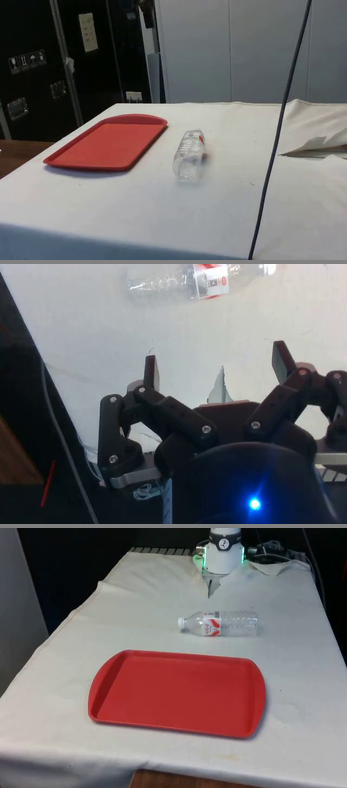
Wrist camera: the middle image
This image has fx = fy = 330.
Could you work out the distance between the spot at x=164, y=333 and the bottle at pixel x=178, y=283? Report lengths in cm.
about 10.7 centimetres
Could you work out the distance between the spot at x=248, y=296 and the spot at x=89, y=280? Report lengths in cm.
about 27.4 centimetres
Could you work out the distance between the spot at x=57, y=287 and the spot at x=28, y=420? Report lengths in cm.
about 76.1 centimetres
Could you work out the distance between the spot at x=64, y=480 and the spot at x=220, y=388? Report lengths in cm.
about 69.9 centimetres
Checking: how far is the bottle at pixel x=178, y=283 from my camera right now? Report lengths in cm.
about 56.3 centimetres
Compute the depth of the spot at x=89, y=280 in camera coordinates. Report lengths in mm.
about 560 millimetres
